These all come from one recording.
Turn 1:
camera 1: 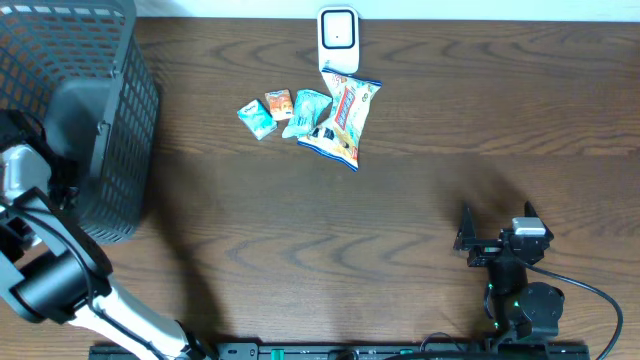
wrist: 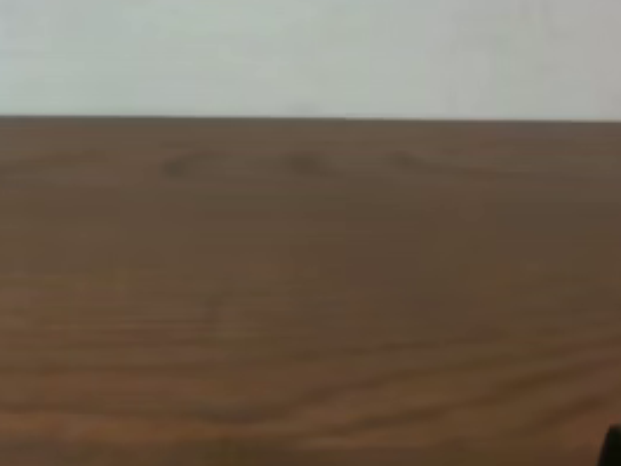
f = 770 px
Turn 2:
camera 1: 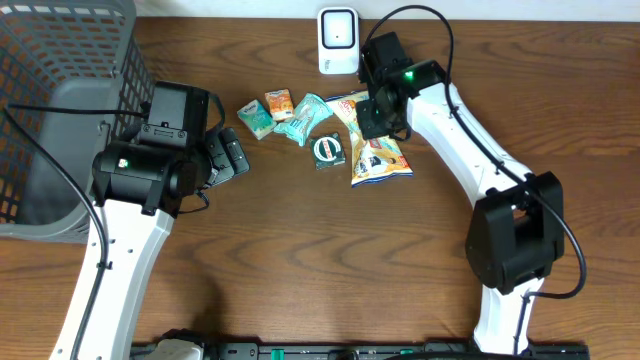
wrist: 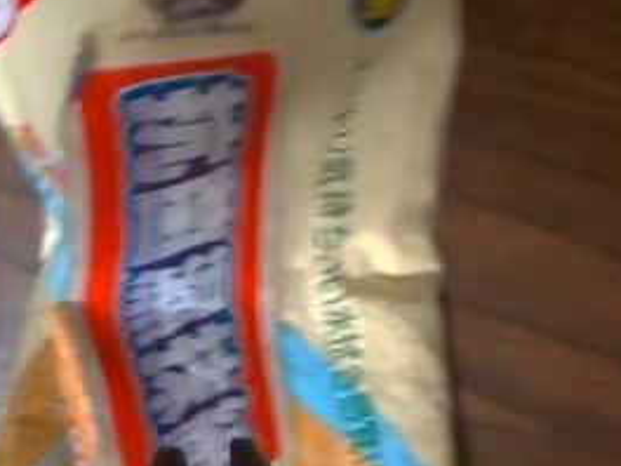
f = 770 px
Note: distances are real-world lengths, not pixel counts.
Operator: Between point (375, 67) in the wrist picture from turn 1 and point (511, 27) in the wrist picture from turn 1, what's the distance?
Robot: Straight line: 4.0 inches.
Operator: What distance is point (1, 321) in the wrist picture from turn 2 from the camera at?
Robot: 7.3 inches from the camera.
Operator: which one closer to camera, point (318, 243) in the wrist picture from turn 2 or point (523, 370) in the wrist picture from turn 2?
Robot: Looks like point (318, 243) in the wrist picture from turn 2.
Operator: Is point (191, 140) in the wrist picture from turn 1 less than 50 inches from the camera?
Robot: yes
